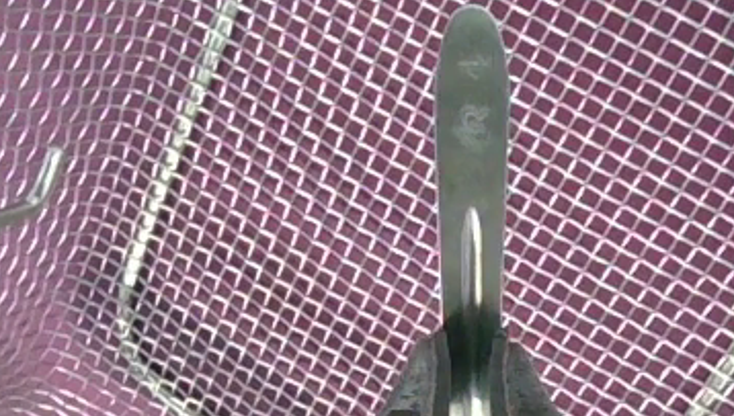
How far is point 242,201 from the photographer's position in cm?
25.0

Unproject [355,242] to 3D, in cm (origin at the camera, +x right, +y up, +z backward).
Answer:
(-0.2, -1.0, -23.8)

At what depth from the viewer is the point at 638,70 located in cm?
20.0

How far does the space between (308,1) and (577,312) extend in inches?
4.09

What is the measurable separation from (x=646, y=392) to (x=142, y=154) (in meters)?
0.151

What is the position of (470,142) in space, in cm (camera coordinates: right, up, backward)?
(1.4, 0.9, -12.1)

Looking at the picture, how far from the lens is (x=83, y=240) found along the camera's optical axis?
0.883 feet

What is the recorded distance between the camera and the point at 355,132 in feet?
0.764

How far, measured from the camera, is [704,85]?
194 millimetres

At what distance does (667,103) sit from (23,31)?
0.144 metres

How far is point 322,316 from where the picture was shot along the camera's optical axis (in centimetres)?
24.7

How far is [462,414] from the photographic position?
105mm

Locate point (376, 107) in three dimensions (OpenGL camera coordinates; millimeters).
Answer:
(3, 25, -227)

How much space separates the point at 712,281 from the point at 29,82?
0.165 m

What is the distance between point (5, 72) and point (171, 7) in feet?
0.172

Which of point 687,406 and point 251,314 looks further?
point 251,314

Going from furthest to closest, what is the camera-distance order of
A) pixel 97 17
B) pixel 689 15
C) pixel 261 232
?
pixel 261 232, pixel 97 17, pixel 689 15

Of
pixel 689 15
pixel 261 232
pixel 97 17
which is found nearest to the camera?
pixel 689 15

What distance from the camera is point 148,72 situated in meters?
0.250

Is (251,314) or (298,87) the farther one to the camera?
(251,314)

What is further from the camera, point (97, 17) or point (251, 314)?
point (251, 314)

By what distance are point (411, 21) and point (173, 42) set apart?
6.8 centimetres

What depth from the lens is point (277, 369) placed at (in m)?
0.256
